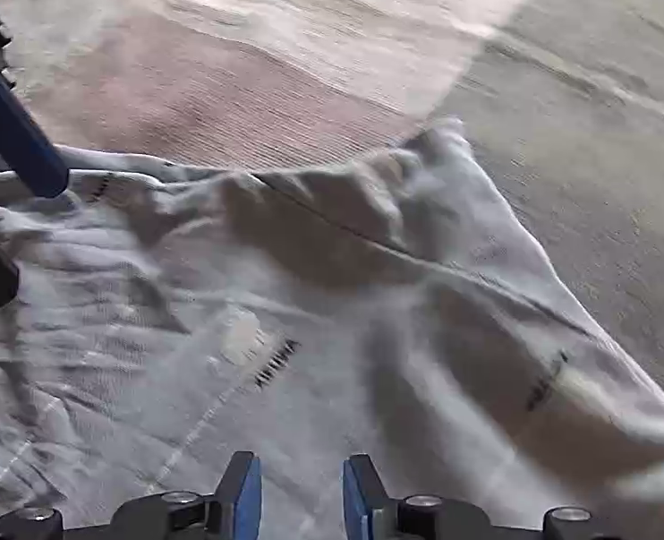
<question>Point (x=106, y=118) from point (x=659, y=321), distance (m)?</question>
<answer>0.241</answer>
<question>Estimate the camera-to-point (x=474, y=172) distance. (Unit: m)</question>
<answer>0.215</answer>
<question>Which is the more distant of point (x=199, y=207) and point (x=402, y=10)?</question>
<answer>point (x=402, y=10)</answer>
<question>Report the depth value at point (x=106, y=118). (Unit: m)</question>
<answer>0.286</answer>
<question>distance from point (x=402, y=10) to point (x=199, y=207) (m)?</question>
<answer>0.138</answer>
